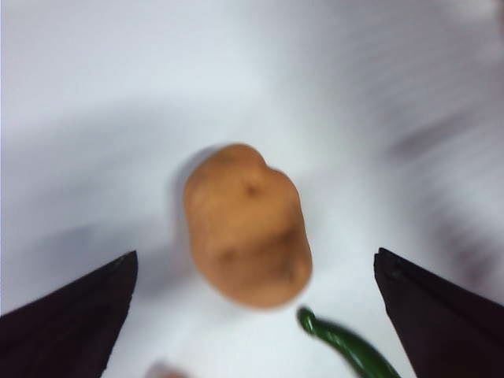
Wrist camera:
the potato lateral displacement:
Left: 0.6 cm.
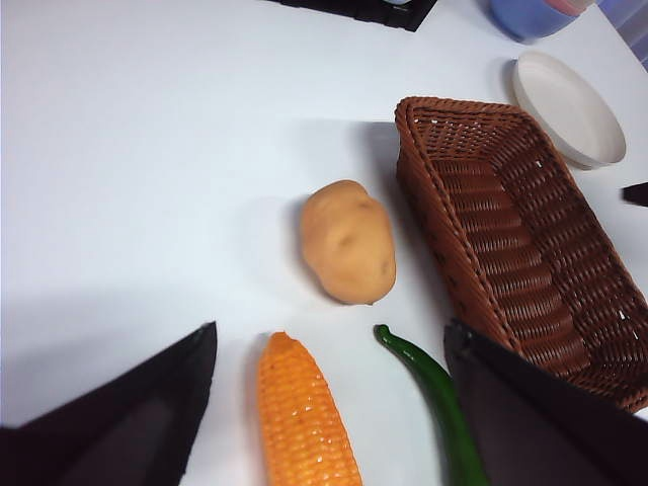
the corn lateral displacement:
Left: 1.5 cm.
